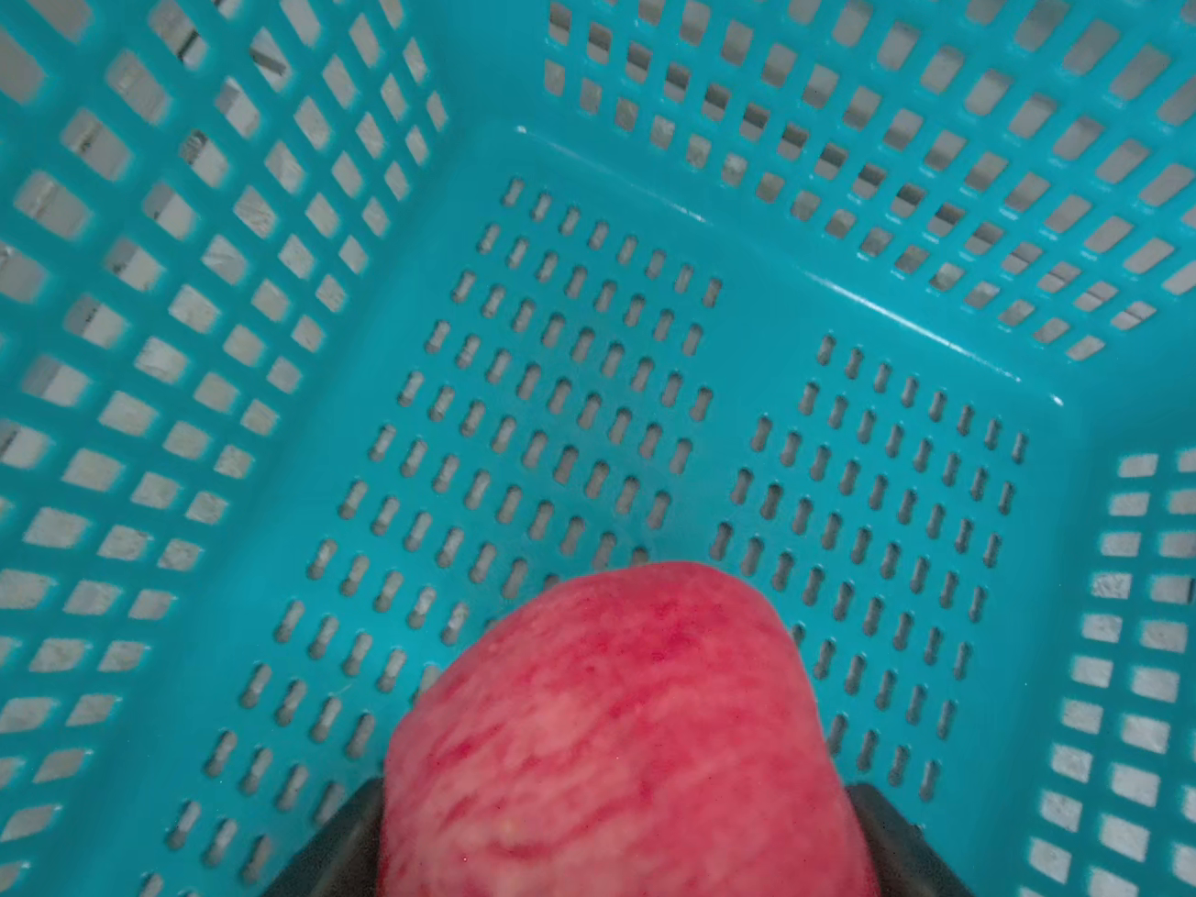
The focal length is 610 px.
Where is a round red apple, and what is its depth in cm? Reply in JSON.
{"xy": [632, 774], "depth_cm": 6.7}
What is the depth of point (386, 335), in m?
0.161
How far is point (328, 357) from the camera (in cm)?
15.0
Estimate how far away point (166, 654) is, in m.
0.137
